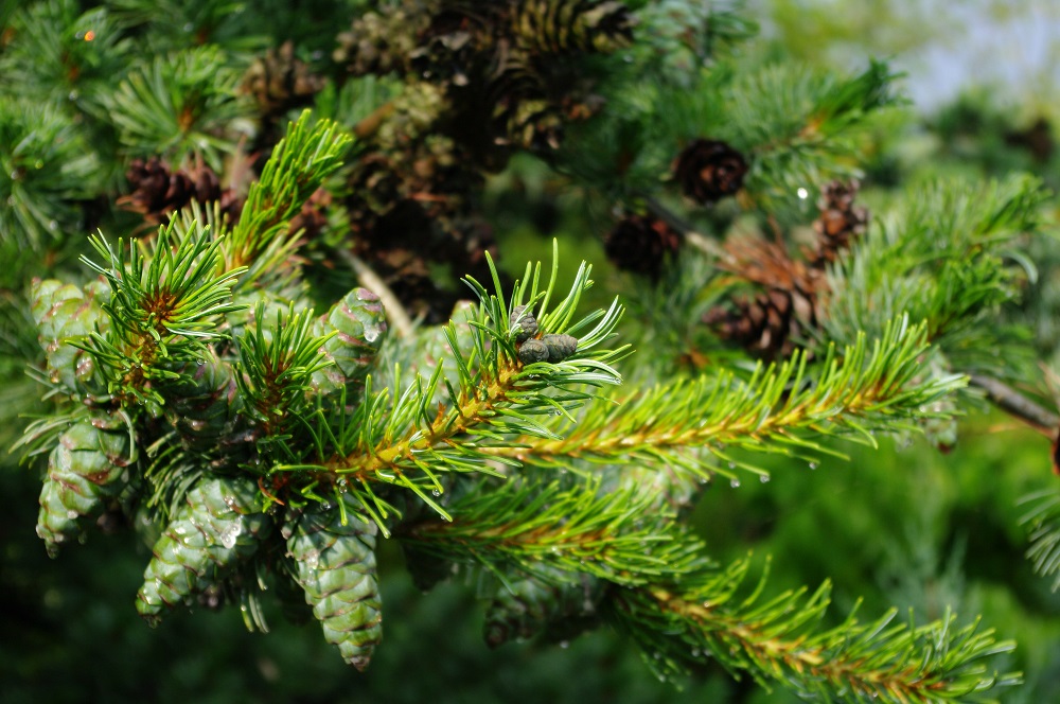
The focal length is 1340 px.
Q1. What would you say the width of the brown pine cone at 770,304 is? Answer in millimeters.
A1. Close to 53 millimeters.

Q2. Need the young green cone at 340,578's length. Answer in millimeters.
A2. Around 59 millimeters, longest side.

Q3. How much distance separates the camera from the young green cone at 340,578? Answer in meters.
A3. Maybe 0.470 meters.

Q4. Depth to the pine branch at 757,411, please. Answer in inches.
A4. The depth is 20.3 inches.

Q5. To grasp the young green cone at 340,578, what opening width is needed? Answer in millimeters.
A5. That'd be about 26 millimeters.

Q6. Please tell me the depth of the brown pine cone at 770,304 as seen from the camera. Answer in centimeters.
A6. Roughly 63.5 centimeters.

